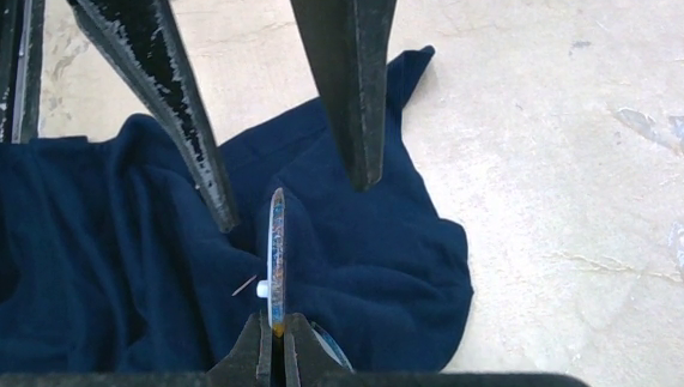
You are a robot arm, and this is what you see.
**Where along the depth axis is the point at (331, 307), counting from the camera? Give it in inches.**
9.9 inches

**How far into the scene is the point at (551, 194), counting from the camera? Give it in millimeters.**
299 millimeters

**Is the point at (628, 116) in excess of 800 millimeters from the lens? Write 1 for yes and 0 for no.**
0

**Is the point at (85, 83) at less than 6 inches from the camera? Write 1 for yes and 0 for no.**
0

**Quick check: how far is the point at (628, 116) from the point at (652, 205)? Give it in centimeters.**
5.7 centimeters

